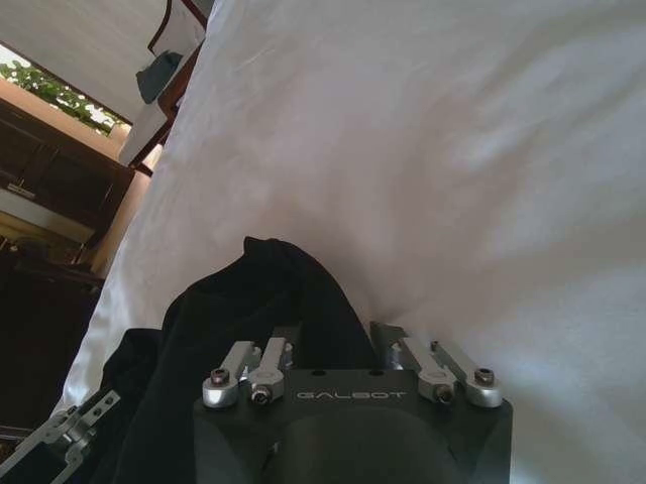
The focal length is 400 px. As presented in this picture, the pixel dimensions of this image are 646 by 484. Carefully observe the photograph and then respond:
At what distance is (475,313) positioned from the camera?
0.163 metres

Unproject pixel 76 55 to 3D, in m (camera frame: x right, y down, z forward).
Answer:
(-2.200, -1.735, 3.563)

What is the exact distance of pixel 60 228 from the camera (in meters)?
4.428

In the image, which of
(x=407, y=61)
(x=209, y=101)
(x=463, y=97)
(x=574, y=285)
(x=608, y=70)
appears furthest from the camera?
(x=209, y=101)

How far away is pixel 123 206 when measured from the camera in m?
4.404

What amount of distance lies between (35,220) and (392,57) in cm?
512.5

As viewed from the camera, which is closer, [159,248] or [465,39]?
[465,39]

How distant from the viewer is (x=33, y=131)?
4.147m

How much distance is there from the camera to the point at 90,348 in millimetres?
540

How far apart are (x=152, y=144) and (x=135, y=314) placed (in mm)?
3321

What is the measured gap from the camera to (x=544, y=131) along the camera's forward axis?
181mm

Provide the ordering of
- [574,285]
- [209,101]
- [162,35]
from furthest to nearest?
[162,35], [209,101], [574,285]

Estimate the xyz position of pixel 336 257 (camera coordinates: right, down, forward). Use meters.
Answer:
(0.011, 0.007, 0.245)

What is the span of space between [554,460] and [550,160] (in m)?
0.119

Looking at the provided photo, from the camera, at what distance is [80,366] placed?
1.765 feet

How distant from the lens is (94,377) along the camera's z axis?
475 mm

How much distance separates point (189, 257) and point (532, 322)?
33.4 centimetres

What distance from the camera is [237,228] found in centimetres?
35.9

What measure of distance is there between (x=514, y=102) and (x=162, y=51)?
3849 millimetres

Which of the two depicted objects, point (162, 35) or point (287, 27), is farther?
point (162, 35)

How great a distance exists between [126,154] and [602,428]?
155.18 inches

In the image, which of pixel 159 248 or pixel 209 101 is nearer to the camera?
pixel 159 248

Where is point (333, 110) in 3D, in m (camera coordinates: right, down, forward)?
(0.013, -0.112, 0.327)
